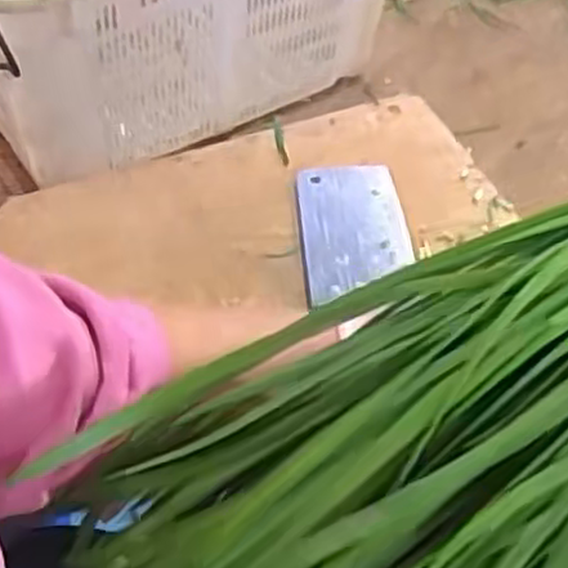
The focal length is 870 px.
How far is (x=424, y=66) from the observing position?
148.3 centimetres

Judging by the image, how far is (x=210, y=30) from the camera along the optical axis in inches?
46.30

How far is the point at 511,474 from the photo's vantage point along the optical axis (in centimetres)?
28.1

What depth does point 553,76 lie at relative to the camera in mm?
1457

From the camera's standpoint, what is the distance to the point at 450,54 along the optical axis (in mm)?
1517

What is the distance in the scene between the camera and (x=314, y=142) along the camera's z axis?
89.1cm

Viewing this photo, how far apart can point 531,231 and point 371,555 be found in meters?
0.127

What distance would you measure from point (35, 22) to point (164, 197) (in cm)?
28.2

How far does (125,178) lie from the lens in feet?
2.828

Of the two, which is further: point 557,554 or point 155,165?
point 155,165

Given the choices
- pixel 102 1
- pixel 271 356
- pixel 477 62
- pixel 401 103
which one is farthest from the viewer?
pixel 477 62

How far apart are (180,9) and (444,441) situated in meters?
0.928

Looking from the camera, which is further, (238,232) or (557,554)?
(238,232)

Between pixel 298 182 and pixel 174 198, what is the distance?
123mm

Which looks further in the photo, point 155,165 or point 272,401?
point 155,165

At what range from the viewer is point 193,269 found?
80.1 cm

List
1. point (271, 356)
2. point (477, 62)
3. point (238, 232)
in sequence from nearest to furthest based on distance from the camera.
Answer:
1. point (271, 356)
2. point (238, 232)
3. point (477, 62)

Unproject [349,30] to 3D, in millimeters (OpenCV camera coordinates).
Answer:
(101, -395, 1348)

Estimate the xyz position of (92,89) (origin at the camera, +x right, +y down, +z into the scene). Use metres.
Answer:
(-0.277, -0.281, 1.225)

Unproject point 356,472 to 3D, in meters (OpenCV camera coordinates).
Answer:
(0.024, 0.064, 0.301)

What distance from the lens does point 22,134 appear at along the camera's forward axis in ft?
3.622

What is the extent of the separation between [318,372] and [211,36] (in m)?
0.936

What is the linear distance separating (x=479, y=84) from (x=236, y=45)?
45.2cm
